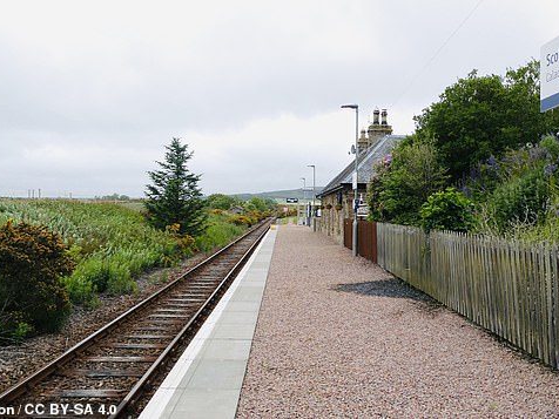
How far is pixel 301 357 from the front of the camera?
7.13m

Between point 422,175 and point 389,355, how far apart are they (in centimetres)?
1124

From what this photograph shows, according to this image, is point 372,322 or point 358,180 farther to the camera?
point 358,180

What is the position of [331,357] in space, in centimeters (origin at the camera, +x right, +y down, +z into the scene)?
(72, 202, 709)

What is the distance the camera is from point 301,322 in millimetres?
9394

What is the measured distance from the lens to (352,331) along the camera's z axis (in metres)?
8.59

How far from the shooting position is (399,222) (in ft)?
58.7

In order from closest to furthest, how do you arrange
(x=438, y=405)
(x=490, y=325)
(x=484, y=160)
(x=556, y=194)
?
(x=438, y=405) < (x=490, y=325) < (x=556, y=194) < (x=484, y=160)

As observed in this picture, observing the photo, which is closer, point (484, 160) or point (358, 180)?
point (484, 160)

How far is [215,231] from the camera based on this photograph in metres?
35.1

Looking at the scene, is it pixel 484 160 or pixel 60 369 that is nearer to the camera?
pixel 60 369

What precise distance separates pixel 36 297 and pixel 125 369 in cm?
249

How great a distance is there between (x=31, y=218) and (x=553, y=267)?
18.9 metres

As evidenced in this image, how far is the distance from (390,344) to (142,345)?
12.4 feet

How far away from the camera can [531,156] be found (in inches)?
562

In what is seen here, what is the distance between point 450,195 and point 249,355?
6574mm

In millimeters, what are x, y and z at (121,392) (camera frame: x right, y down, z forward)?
(-1796, 2084, 5931)

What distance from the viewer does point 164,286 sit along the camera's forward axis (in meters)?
13.9

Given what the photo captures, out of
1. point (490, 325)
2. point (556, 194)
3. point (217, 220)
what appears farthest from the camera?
point (217, 220)

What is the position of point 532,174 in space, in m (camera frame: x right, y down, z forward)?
(6.37, -0.89, 12.98)

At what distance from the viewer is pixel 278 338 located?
821cm

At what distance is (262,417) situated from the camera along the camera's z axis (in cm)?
506

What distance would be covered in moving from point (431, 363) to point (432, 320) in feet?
9.04
